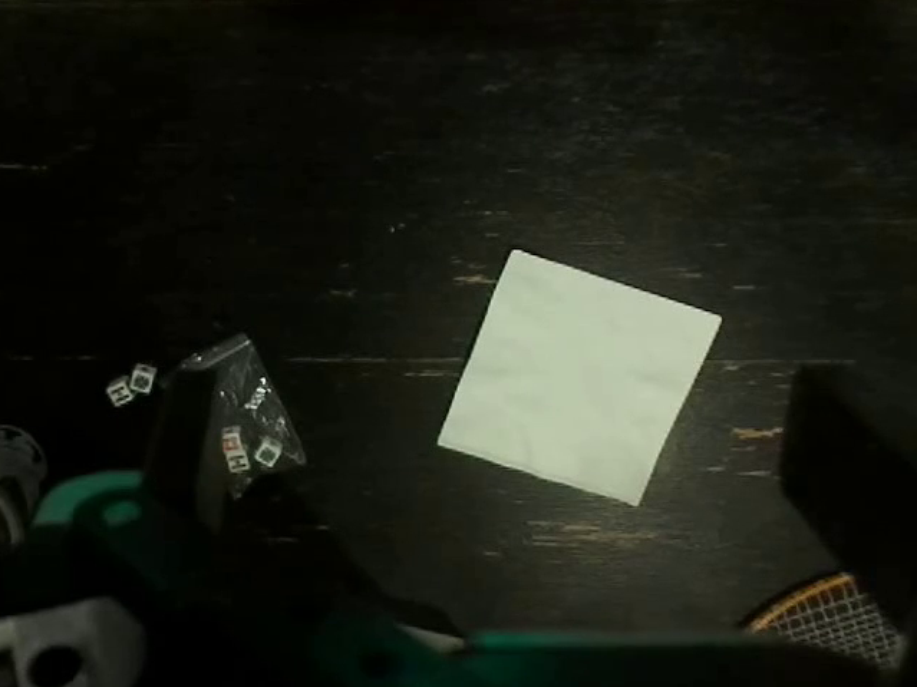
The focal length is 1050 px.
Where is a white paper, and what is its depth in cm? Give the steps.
Location: (593, 349)
Edge pixels: (473, 346), (676, 412)
Apparent span = sqrt((676 - 473)**2 + (412 - 346)**2) = 213 px
Physical span ~ 16.0 cm
Depth = focal length * physical span / apparent span = 1050 * 16.0 / 213 = 78.9 cm
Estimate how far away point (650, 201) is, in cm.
75.1
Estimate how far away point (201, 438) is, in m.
0.136
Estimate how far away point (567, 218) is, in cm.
76.1
